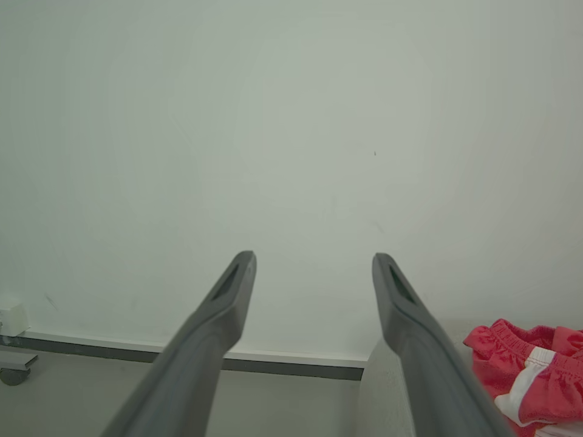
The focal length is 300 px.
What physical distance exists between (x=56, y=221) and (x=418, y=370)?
965mm

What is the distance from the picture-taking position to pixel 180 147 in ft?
2.286

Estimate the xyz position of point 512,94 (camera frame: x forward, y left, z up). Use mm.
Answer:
(554, -430, 244)

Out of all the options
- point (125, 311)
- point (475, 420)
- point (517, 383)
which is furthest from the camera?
point (125, 311)

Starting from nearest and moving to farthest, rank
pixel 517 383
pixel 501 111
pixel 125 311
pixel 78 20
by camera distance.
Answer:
1. pixel 517 383
2. pixel 501 111
3. pixel 78 20
4. pixel 125 311

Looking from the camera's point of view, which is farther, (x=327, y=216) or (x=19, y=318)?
(x=19, y=318)

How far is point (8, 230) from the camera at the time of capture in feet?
2.709

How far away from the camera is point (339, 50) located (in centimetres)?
59.7

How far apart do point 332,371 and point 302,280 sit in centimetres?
27.8

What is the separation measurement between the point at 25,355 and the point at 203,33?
89.7 cm

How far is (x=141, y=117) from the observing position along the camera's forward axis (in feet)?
2.283

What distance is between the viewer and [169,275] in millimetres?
776

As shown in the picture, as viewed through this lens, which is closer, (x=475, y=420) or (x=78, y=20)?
(x=475, y=420)

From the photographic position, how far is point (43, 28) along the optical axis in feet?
2.241

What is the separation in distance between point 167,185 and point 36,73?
37.7 centimetres

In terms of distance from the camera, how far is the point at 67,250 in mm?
808

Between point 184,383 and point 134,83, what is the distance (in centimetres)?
76.6

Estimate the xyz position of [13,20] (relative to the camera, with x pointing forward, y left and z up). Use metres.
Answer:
(0.688, 0.607, 0.434)

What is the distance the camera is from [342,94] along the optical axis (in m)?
0.614

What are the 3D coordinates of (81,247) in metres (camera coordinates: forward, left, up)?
(0.799, 0.544, -0.078)

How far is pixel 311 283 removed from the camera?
0.718 m

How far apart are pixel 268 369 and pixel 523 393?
2.236ft
